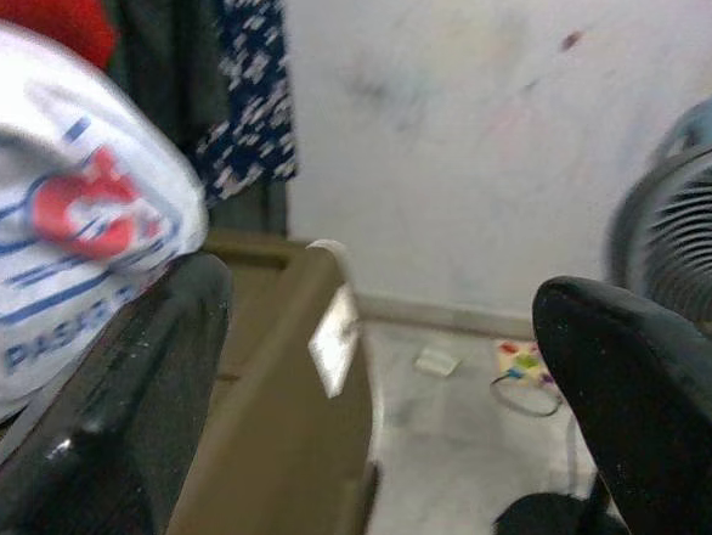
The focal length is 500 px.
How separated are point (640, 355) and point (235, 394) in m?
0.248

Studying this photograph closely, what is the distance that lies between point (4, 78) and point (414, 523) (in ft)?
3.166

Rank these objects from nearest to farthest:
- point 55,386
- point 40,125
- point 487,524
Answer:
1. point 55,386
2. point 40,125
3. point 487,524

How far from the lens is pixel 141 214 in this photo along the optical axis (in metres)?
0.338

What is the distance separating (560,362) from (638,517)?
2.9 centimetres

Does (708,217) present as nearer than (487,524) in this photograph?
Yes

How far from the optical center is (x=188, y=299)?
3.03 inches

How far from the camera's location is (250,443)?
287mm

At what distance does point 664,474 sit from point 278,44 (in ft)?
3.913

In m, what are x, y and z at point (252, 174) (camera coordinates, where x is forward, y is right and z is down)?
(1.154, -0.244, -0.217)

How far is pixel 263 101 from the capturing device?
3.678 feet

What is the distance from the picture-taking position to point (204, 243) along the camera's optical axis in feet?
1.517

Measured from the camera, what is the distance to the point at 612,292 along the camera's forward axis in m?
0.084

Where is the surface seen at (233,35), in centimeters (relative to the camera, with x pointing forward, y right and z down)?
(100.2, -25.1, -47.5)

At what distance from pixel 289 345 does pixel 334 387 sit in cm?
9.1

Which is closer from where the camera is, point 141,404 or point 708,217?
point 141,404

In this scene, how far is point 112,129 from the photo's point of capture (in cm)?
36.1

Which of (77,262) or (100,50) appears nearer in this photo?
(77,262)

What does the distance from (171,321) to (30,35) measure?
16.08 inches

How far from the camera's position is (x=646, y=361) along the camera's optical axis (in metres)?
0.068

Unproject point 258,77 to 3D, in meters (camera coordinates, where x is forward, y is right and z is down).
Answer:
(1.092, -0.218, -0.424)

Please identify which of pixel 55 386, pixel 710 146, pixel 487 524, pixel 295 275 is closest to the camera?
pixel 55 386

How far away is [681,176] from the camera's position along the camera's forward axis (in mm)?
518
